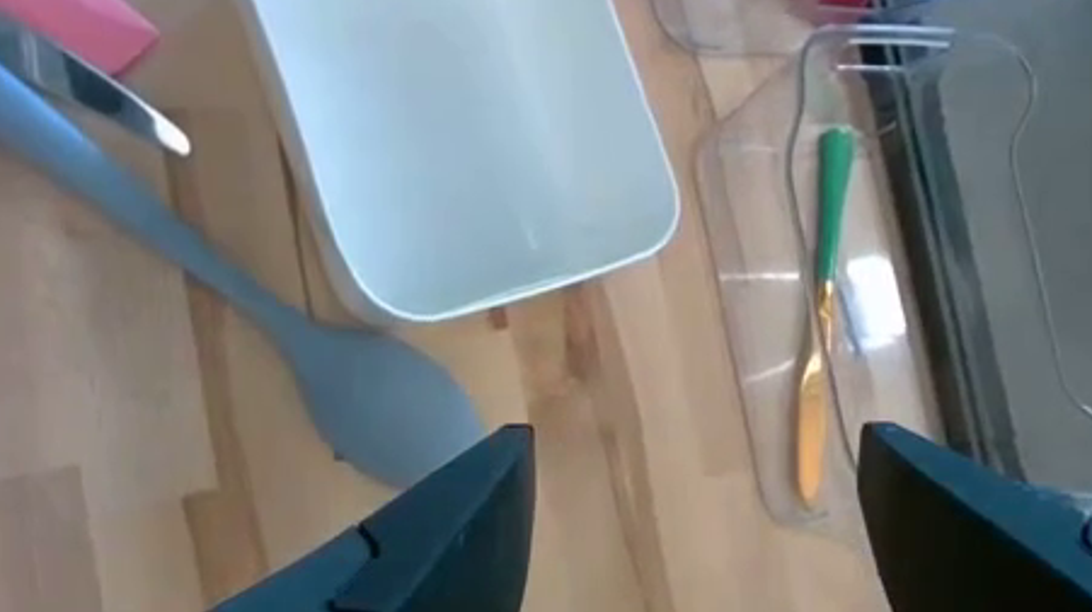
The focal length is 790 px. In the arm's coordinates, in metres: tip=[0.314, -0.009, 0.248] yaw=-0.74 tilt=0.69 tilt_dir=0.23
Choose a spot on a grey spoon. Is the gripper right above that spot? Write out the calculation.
Grey spoon: pixel (393, 417)
Spot straight below the gripper: (409, 476)
Offset right in the picture ≈ -0.008 m
Offset up in the picture ≈ 0.025 m
Picture right, in the arm's axes = (cos(yaw), sin(yaw)) = (cos(-0.74), sin(-0.74)) = (0.738, -0.674)
Picture up, in the arm's axes = (-sin(yaw), cos(yaw)) = (0.674, 0.738)
Move = offset right × picture right + offset up × picture up = -0.008 × (0.738, -0.674) + 0.025 × (0.674, 0.738) = (0.011, 0.024) m
Target = tip + move = (0.314, -0.009) + (0.011, 0.024) = (0.325, 0.015) m
Length of the move = √(0.011² + 0.024²) = 0.026 m
Lined up (within 0.02 m)? 0.026 ≥ 0.02, so no
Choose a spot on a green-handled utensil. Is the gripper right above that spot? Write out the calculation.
Green-handled utensil: pixel (834, 151)
Spot straight below the gripper: (409, 476)
Offset right in the picture ≈ 0.240 m
Offset up in the picture ≈ 0.196 m
Picture right, in the arm's axes = (cos(yaw), sin(yaw)) = (cos(-0.74), sin(-0.74)) = (0.738, -0.674)
Picture up, in the arm's axes = (-sin(yaw), cos(yaw)) = (0.674, 0.738)
Move = offset right × picture right + offset up × picture up = 0.240 × (0.738, -0.674) + 0.196 × (0.674, 0.738) = (0.309, -0.017) m
Target = tip + move = (0.314, -0.009) + (0.309, -0.017) = (0.623, -0.026) m
Length of the move = √(0.309² + (-0.017)²) = 0.309 m
Lined up (within 0.02 m)? 0.309 ≥ 0.02, so no
